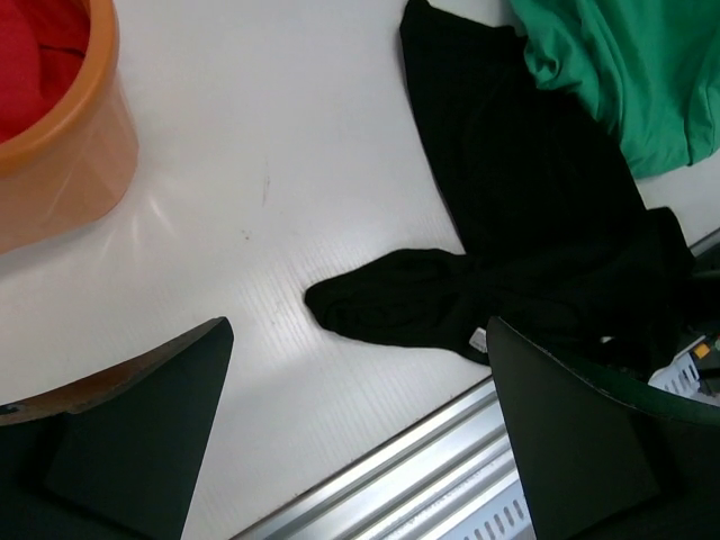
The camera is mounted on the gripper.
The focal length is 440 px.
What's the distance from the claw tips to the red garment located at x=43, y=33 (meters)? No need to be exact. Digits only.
0.29

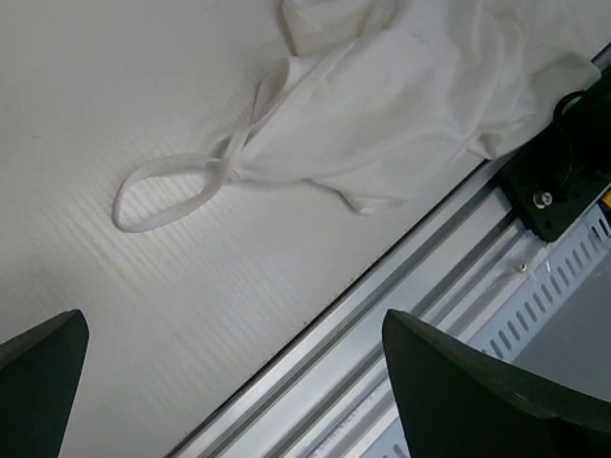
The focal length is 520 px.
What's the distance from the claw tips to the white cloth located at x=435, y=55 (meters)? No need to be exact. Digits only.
0.27

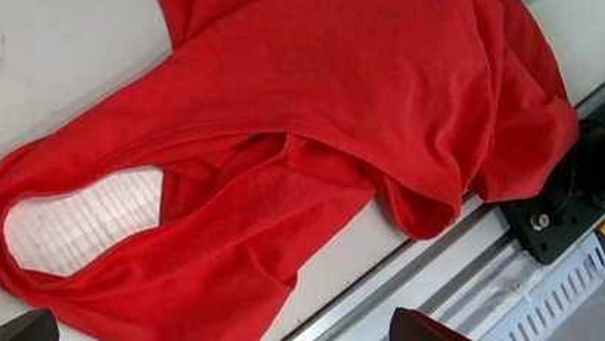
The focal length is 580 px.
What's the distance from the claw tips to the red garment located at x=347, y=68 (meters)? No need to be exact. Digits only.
0.25

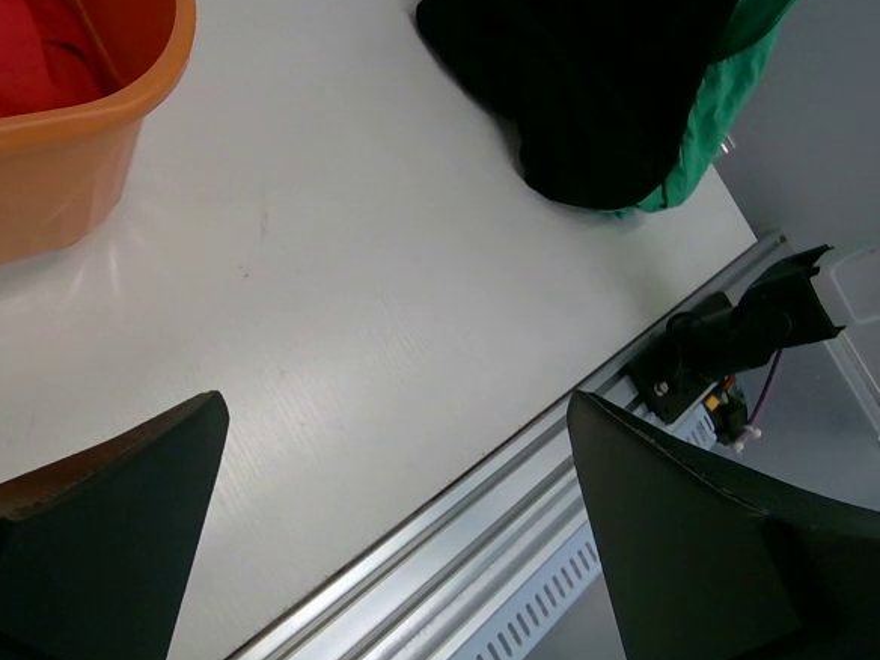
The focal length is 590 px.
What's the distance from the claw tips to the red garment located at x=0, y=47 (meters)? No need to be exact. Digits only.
0.28

